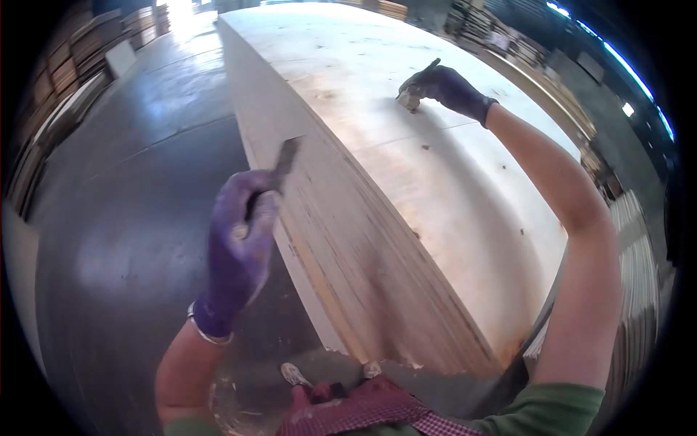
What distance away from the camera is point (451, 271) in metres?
0.190

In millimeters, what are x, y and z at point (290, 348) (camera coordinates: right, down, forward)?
(-331, 891, 1228)

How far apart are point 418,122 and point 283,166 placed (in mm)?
241

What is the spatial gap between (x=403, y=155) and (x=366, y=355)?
48.2 cm

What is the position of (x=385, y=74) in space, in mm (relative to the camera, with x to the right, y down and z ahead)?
(98, -304, 424)

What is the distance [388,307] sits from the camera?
307 mm

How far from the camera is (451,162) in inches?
11.16

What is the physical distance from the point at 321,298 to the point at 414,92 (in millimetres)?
544

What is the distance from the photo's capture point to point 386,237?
9.86 inches

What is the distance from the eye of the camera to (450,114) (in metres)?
0.361

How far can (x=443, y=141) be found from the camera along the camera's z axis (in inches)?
12.12

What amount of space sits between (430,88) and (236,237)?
1.112ft

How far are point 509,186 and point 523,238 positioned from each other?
9.6 cm

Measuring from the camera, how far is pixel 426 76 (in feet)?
0.932

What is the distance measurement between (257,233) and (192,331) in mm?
138

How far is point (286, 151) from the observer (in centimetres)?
19.5

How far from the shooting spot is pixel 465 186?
26.0 centimetres

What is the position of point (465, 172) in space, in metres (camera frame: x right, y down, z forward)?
(0.175, -0.055, 0.278)
